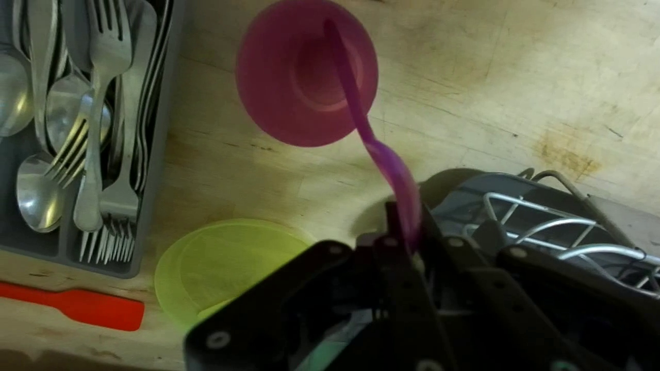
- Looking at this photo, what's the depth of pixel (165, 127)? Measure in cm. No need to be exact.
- Estimated at 26 cm.
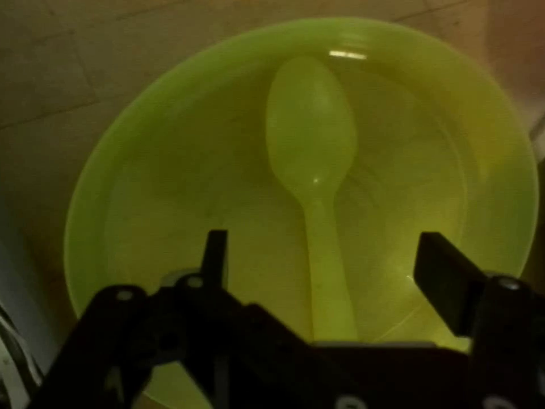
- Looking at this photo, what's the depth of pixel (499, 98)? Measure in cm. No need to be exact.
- Estimated at 17 cm.
